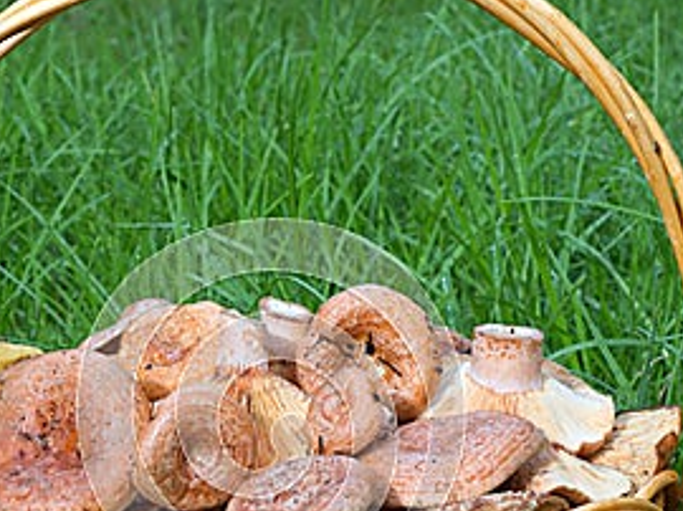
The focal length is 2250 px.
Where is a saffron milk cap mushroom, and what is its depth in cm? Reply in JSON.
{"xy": [527, 388], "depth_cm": 103.5}
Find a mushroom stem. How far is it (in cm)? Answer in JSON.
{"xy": [507, 357], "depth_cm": 103.5}
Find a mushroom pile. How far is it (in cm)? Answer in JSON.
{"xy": [264, 451], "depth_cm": 100.3}
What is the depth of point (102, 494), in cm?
95.6
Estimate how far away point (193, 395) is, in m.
0.974
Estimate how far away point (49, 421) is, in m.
1.001
